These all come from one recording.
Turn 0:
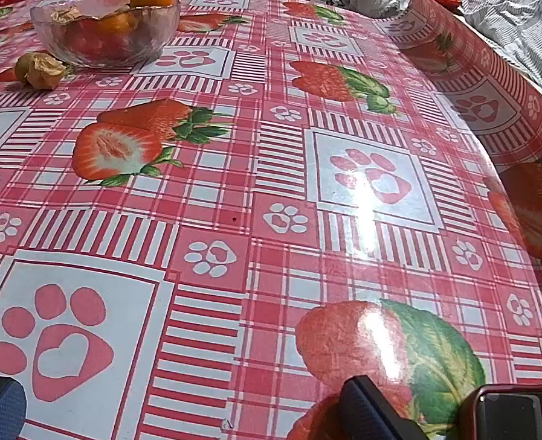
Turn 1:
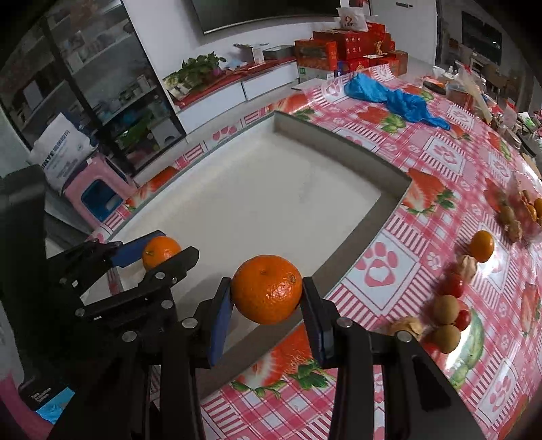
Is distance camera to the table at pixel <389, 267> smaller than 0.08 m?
No
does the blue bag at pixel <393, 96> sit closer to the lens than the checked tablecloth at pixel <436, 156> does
No
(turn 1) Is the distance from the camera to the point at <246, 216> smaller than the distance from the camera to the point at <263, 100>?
Yes
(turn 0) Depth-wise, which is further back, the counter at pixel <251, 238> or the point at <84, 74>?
point at <84, 74>
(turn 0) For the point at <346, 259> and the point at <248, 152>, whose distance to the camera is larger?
point at <248, 152>
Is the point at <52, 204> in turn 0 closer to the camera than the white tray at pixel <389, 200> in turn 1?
Yes
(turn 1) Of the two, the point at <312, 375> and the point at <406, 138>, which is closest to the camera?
point at <312, 375>
